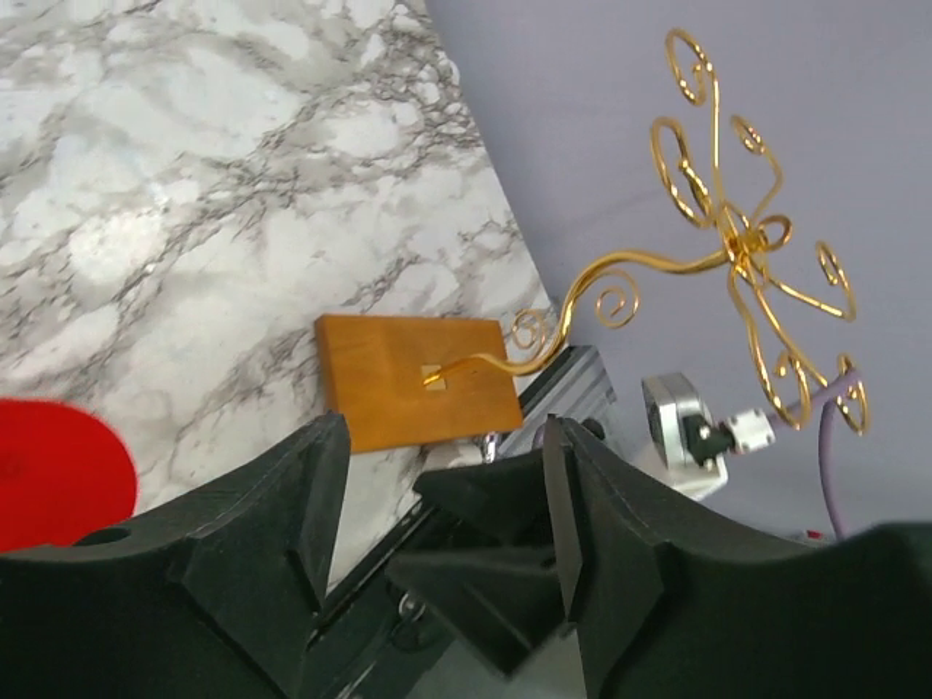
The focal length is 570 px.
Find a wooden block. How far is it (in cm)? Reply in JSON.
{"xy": [376, 357], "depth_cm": 51.2}
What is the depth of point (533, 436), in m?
0.699
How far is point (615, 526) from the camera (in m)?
0.080
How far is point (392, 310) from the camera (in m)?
0.558
